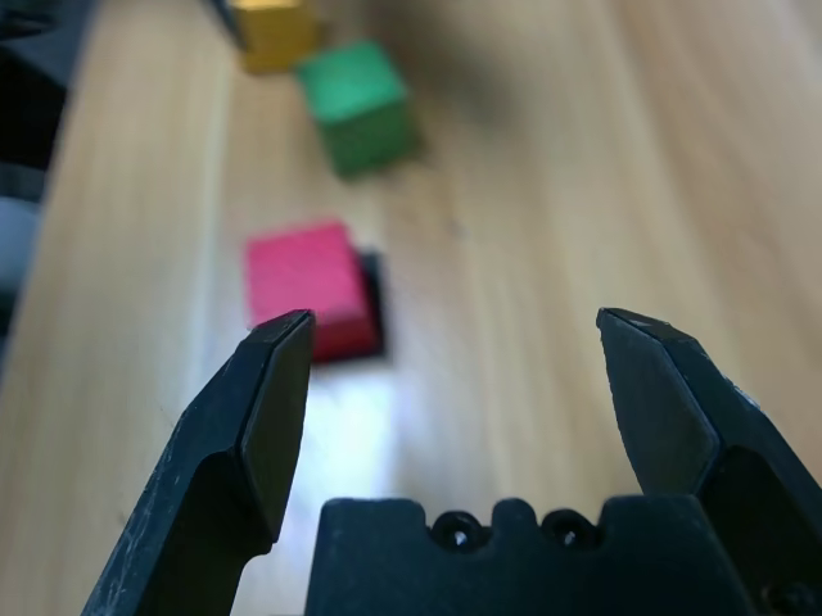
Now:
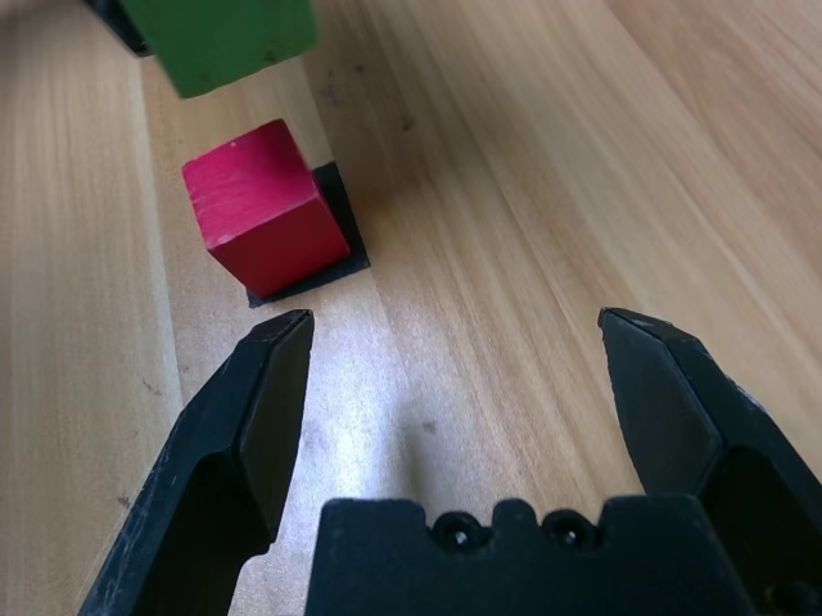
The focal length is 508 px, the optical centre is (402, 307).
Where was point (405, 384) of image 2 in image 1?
[394, 486]
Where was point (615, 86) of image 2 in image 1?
[657, 247]
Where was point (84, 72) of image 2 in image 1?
[177, 93]
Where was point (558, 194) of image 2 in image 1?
[576, 341]
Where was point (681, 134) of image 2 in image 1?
[704, 312]
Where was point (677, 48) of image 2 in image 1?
[724, 224]
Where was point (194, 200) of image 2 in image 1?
[246, 274]
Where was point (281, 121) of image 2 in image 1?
[343, 223]
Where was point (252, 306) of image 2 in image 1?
hidden
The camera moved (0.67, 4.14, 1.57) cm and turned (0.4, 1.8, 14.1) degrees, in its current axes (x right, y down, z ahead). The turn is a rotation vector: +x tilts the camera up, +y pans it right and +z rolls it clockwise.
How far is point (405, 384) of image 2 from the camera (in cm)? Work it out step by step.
In image 1: (394, 486)
Lens distortion: small
Corrected for the turn = (394, 486) rotated by (-0.4, -1.8, -14.1) degrees = (423, 488)
Parallax in y = 488 - 384 = 104 px
Pixels from centre = 488 - 307 = 181 px
Depth = (focal length * move down - pixels from centre * move ahead) / parallax = (508 * 4.14 - 181 * 1.57) / 104 = (2103.12 - 284.17) / 104 = 1818.95 / 104 = 17.5 cm
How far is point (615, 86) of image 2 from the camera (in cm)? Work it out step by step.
In image 1: (657, 247)
Lens distortion: small
Corrected for the turn = (657, 247) rotated by (-0.4, -1.8, -14.1) degrees = (616, 194)
Parallax in y = 194 - 86 = 108 px
Pixels from centre = 194 - 307 = -113 px
Depth = (focal length * move down - pixels from centre * move ahead) / parallax = (508 * 4.14 - (-113) * 1.57) / 108 = (2103.12 - (-177.41)) / 108 = 2280.53 / 108 = 21.1 cm
